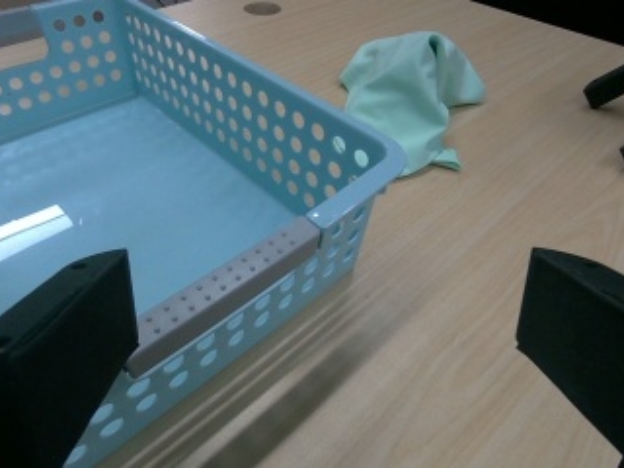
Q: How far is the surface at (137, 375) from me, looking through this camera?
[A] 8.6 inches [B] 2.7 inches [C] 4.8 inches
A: C
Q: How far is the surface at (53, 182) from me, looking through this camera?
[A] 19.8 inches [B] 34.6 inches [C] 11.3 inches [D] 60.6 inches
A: C
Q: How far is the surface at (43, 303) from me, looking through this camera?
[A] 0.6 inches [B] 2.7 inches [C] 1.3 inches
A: B
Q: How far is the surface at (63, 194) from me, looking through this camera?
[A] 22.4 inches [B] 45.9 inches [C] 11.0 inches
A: C
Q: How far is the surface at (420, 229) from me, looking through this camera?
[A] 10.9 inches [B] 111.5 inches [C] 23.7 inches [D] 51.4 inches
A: A
